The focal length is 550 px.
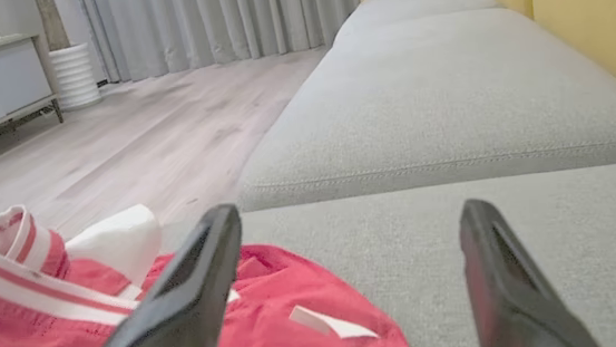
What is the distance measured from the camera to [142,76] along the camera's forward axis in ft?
13.656

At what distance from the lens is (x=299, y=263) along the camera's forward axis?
12.08 inches

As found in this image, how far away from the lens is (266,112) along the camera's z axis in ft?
7.905

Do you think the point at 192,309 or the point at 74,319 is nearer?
the point at 192,309

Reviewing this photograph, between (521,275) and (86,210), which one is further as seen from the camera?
(86,210)

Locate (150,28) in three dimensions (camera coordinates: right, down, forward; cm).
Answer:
(-112.0, -103.9, 400.9)

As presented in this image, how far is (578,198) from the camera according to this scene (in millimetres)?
396

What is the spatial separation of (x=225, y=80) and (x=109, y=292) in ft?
10.256

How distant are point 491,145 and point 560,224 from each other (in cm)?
27.3

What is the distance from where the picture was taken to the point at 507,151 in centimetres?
61.1

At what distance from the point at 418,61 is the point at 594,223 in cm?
65.2

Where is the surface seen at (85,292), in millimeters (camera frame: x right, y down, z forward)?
(-98, 53, 249)

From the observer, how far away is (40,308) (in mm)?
239

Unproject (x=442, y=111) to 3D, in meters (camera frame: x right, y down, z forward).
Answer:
(0.176, -0.081, 0.704)

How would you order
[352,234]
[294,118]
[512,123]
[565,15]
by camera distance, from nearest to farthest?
[352,234], [512,123], [294,118], [565,15]

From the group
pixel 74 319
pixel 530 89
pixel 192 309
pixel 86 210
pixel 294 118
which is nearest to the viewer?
pixel 192 309

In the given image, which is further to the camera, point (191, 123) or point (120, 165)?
point (191, 123)

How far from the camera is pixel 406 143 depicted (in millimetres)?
667

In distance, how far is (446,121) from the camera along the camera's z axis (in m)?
0.680

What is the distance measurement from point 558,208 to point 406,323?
0.544 ft

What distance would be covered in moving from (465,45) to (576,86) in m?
0.358

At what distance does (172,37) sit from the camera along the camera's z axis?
4016 mm

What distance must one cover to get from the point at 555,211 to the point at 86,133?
2730 millimetres
